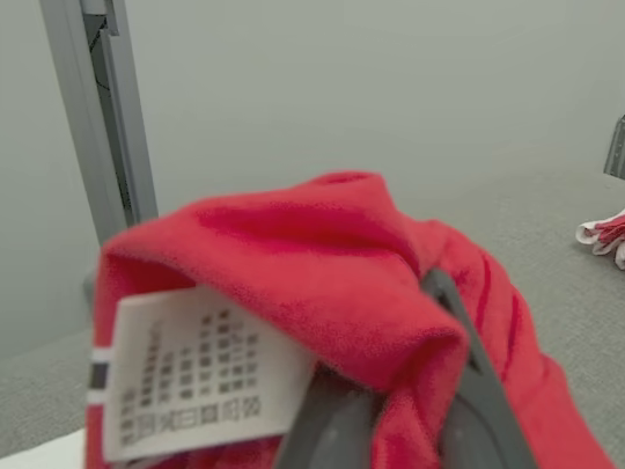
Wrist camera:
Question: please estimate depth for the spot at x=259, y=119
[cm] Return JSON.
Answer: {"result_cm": 68.0}

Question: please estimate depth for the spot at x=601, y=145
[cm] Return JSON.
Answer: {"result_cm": 112.5}

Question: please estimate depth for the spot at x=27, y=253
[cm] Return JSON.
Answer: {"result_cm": 59.8}

